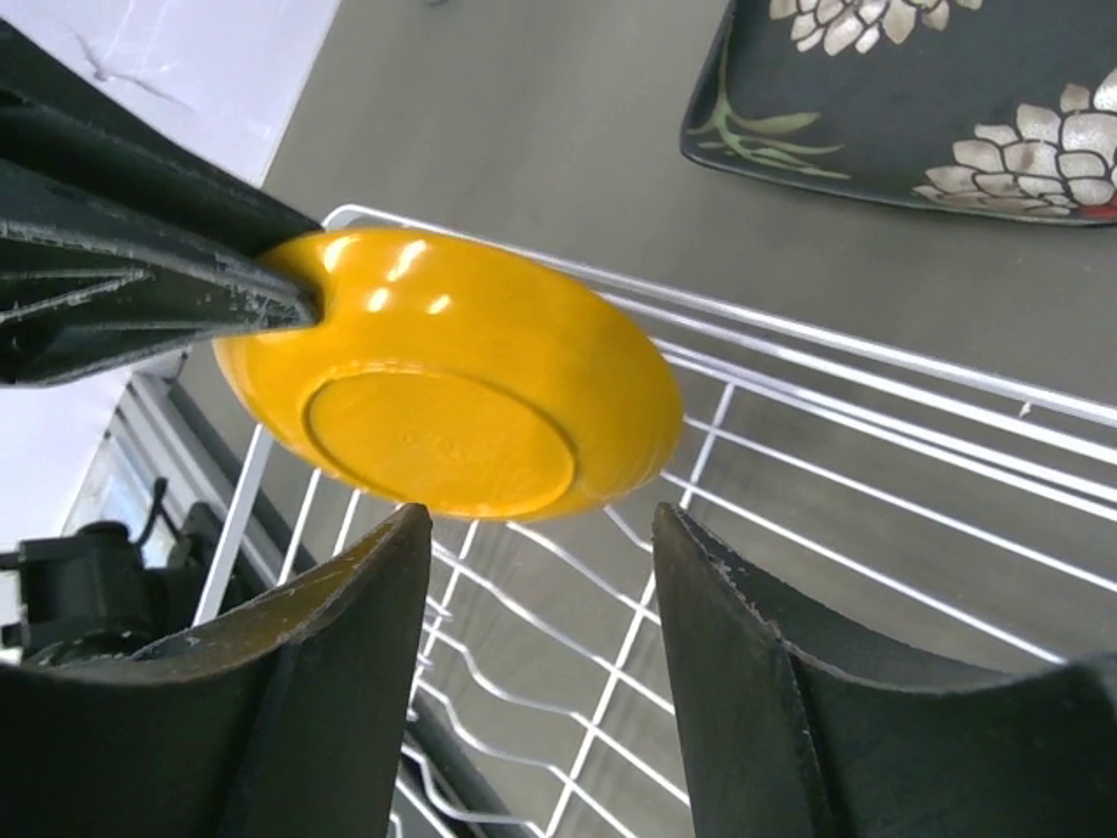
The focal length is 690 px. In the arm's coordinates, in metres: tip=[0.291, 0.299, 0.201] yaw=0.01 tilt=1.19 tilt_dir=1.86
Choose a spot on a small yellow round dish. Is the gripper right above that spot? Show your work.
Small yellow round dish: pixel (463, 383)
Where the gripper would land: (785, 551)
Gap right in the image ≈ -0.031 m
Gap up in the image ≈ 0.037 m
Image right, in the arm's axes = (cos(yaw), sin(yaw)) = (cos(0.01), sin(0.01)) = (1.000, 0.010)
Image up, in the arm's axes = (-sin(yaw), cos(yaw)) = (-0.010, 1.000)
Move = gap right × image right + gap up × image up = -0.031 × (1.000, 0.010) + 0.037 × (-0.010, 1.000) = (-0.031, 0.037) m
Target = tip + move = (0.291, 0.299) + (-0.031, 0.037) = (0.260, 0.336) m
Distance to move = √((-0.031)² + 0.037²) = 0.048 m
Lined up (within 0.02 m)? 0.048 ≥ 0.02, so no
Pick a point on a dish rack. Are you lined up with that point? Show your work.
Dish rack: pixel (932, 496)
Where the gripper would land: (785, 551)
Gap right in the image ≈ 0.060 m
Gap up in the image ≈ 0.019 m
Image right, in the arm's axes = (cos(yaw), sin(yaw)) = (cos(0.01), sin(0.01)) = (1.000, 0.010)
Image up, in the arm's axes = (-sin(yaw), cos(yaw)) = (-0.010, 1.000)
Move = gap right × image right + gap up × image up = 0.060 × (1.000, 0.010) + 0.019 × (-0.010, 1.000) = (0.060, 0.020) m
Target = tip + move = (0.291, 0.299) + (0.060, 0.020) = (0.351, 0.319) m
Distance to move = √(0.060² + 0.020²) = 0.063 m
Lined up (within 0.02 m)? 0.063 ≥ 0.02, so no
